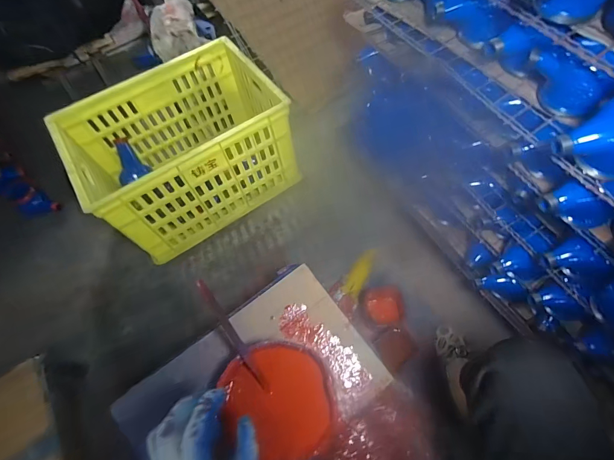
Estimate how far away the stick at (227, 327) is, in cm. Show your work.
Opposite edges: (200, 279), (263, 388)
Real size ~ 17.5 cm
Apparent size = sqrt((263 - 200)**2 + (388 - 279)**2) = 126 px
Focal length ~ 340 px
Distance = focal length * real size / apparent size = 340 * 17.5 / 126 = 47.2 cm
